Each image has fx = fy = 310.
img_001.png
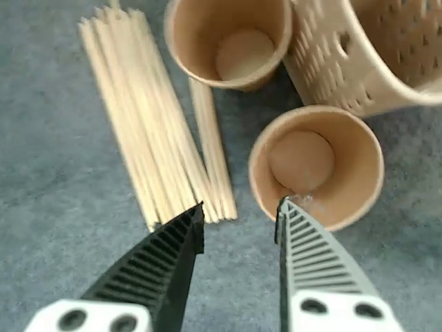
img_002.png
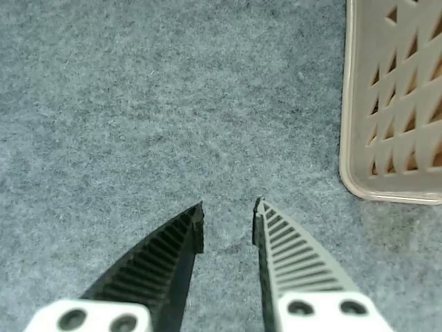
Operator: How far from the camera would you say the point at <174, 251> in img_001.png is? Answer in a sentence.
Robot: The camera is 0.104 metres from the point at <174, 251> in img_001.png.
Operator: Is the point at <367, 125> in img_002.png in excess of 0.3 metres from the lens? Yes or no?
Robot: no
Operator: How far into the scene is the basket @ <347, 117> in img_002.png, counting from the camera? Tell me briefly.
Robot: Roughly 0.185 metres.
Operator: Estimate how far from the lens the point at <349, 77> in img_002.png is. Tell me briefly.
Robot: Somewhere near 0.189 metres.
